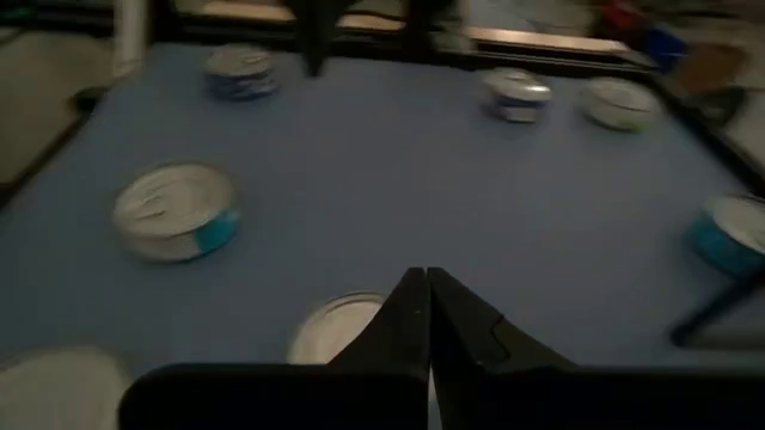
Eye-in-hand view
the blue-labelled tin at column 726, row 234 side-to-side offset from the fingertips (mm; use signs: + is right) ... 277
forward reach from fingertips to the blue-labelled tin at column 726, row 234 (mm) ... 206
